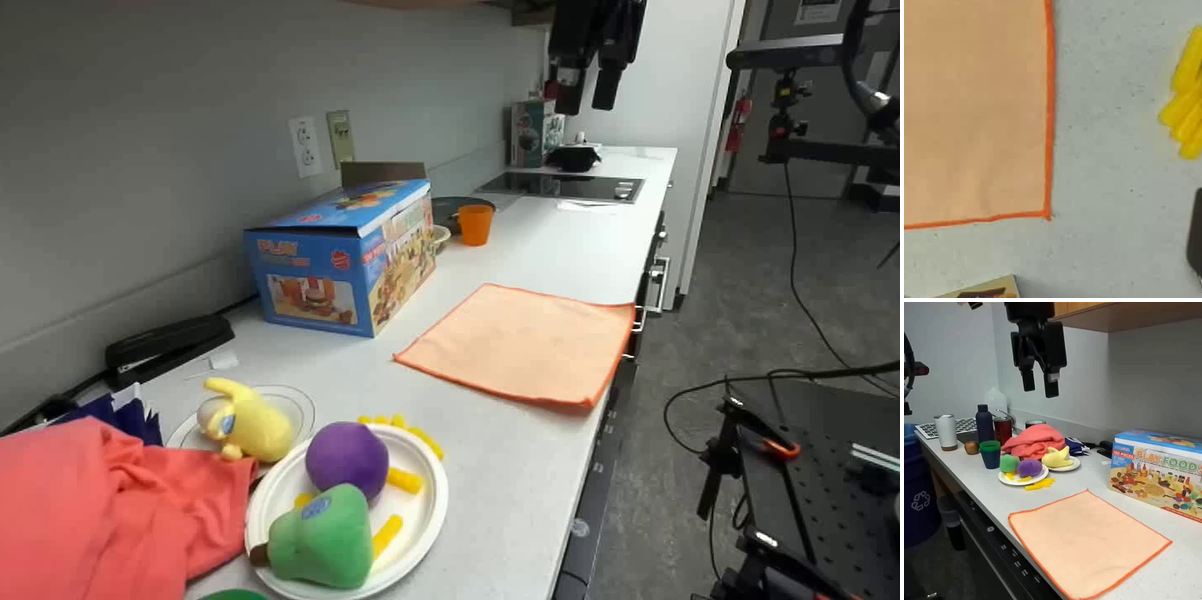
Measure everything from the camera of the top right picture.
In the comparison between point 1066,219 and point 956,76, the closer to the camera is point 956,76.
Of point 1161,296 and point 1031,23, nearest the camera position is point 1031,23.
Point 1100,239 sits 58.2 centimetres from the camera.
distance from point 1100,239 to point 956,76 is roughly 20.8 centimetres
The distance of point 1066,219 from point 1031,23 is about 18.4 centimetres.
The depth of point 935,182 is 51.7 centimetres.
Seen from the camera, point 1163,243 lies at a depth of 59.9 centimetres.
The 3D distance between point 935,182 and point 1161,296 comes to 25.2 centimetres.
